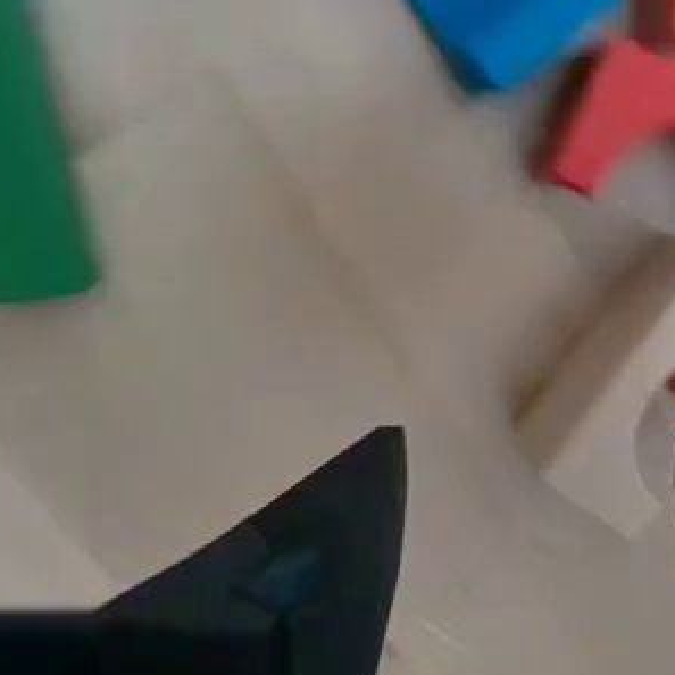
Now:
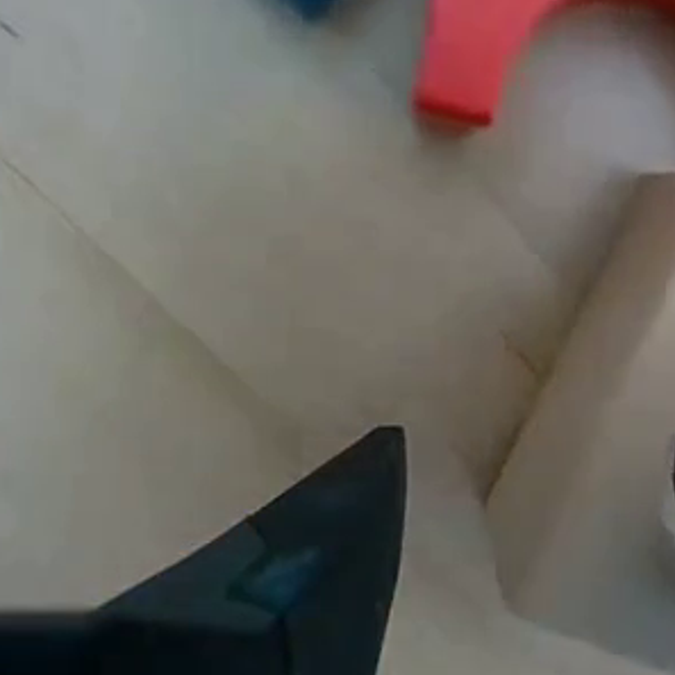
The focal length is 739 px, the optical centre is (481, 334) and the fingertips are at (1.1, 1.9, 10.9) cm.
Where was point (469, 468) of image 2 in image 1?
[506, 401]
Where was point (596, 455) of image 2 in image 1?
[598, 411]
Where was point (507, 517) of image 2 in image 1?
[532, 436]
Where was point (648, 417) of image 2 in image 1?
[635, 387]
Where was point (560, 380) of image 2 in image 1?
[582, 352]
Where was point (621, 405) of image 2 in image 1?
[620, 379]
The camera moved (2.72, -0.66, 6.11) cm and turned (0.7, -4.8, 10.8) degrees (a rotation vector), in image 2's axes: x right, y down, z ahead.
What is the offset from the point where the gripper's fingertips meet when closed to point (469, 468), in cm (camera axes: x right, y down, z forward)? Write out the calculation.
In image 1: (506, 401)
Lens distortion: small
Corrected for the turn = (506, 401) rotated by (-0.7, 4.8, -10.8) degrees = (581, 399)
Shift in x = 581 - 469 = 112 px
Pixels from centre = 581 - 481 = 100 px
Depth = (focal length * move right - pixels from centre * move ahead) / shift = (739 * 2.72 - 100 * 6.11) / 112 = (2010.08 - 611) / 112 = 1399.08 / 112 = 12.5 cm
Right of the camera = (x - centre x) * depth / focal length = (469 - 481) * 12.5 / 739 = -0.2 cm
Down from the camera = (y - centre y) * depth / focal length = (468 - 334) * 12.5 / 739 = 2.3 cm
From the fingertips = (right, down, depth) - fingertips = (-0.2, 2.3, 12.5) - (1.1, 1.9, 10.9) = (-1.3, 0.4, 1.6) cm
Is that point where the fingertips would close? maybe
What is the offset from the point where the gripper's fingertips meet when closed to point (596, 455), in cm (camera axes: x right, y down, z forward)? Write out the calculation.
In image 1: (598, 411)
Lens distortion: small
Corrected for the turn = (598, 411) rotated by (-0.7, 4.8, -10.8) degrees = (676, 392)
Shift in x = 676 - 596 = 80 px
Pixels from centre = 676 - 481 = 195 px
Depth = (focal length * move right - pixels from centre * move ahead) / shift = (739 * 2.72 - 195 * 6.11) / 80 = (2010.08 - 1191.45) / 80 = 818.63 / 80 = 10.2 cm
Right of the camera = (x - centre x) * depth / focal length = (596 - 481) * 10.2 / 739 = 1.6 cm
Down from the camera = (y - centre y) * depth / focal length = (455 - 334) * 10.2 / 739 = 1.7 cm
From the fingertips = (right, down, depth) - fingertips = (1.6, 1.7, 10.2) - (1.1, 1.9, 10.9) = (0.5, -0.2, -0.7) cm
Is that point where the fingertips would close? yes
